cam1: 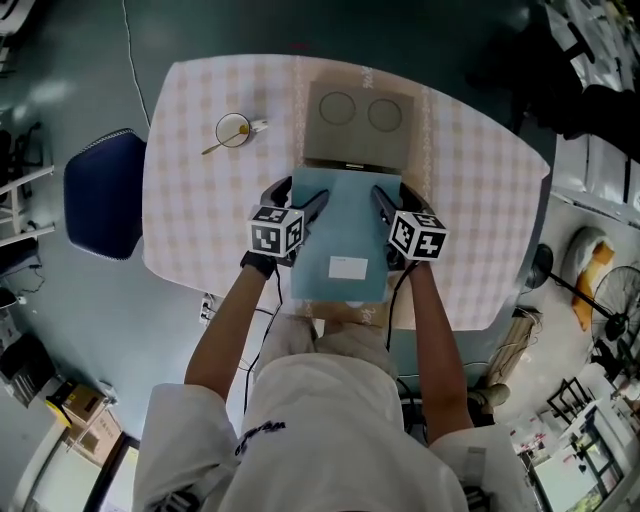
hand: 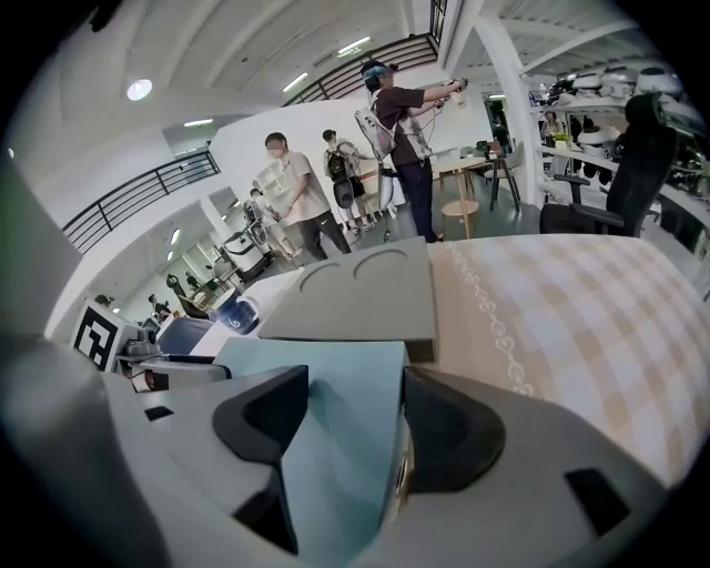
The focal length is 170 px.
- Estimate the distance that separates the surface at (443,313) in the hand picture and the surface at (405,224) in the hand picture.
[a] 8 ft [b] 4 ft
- a
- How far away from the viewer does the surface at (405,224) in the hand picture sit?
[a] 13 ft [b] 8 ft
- b
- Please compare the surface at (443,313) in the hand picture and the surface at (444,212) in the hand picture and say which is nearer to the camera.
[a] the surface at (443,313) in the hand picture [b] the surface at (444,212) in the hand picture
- a
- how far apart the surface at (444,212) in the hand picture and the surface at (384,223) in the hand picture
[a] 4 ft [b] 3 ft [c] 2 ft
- a
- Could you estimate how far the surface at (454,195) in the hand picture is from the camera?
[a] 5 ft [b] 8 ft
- b
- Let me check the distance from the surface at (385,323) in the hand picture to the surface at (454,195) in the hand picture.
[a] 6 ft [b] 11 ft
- b
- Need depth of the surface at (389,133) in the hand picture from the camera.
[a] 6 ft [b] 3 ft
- b
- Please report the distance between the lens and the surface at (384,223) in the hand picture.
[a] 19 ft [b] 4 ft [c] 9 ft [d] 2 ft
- c
